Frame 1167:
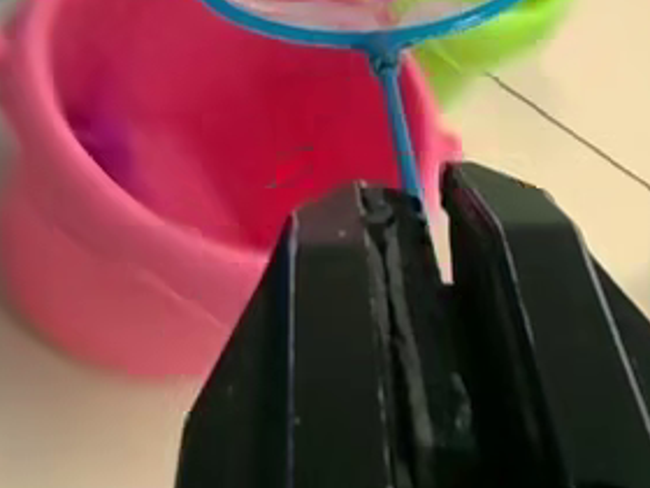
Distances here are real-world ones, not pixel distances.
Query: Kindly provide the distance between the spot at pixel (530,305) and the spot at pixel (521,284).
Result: It's about 0.002 metres.
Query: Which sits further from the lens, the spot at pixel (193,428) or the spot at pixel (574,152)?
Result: My answer is the spot at pixel (574,152).
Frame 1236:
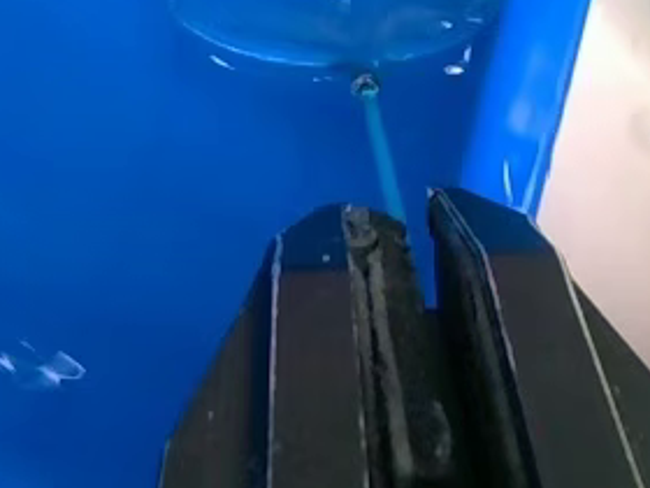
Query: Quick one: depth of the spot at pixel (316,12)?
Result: Looks like 0.172 metres.
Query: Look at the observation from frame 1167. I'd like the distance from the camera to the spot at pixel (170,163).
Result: Depth: 0.289 metres.
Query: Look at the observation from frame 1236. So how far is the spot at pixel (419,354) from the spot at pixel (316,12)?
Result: The distance is about 0.115 metres.
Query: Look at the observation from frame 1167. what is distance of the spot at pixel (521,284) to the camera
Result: Close to 0.068 metres.
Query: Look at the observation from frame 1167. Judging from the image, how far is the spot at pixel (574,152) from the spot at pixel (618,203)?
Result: Somewhere around 0.032 metres.
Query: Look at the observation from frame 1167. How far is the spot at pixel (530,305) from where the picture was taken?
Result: Estimated at 0.066 metres.
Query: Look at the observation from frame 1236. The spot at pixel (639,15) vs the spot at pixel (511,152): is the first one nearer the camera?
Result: No.
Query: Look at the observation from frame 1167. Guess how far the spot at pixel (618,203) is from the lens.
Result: Depth: 0.437 metres.
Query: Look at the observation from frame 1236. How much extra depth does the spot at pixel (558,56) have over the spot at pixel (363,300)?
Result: Around 0.033 metres deeper.
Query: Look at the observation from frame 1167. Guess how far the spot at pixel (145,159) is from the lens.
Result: Its depth is about 0.286 metres.
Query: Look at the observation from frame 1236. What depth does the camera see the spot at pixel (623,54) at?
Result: Maybe 0.192 metres.
